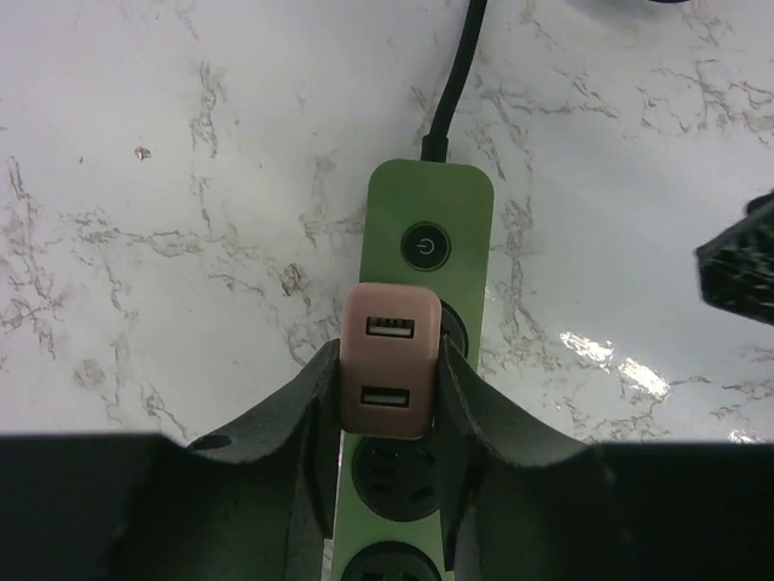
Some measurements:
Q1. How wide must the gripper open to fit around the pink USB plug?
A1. About 2.5 cm.

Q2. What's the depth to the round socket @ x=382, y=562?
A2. About 16.8 cm.

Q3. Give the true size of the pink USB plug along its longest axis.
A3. About 3.9 cm.

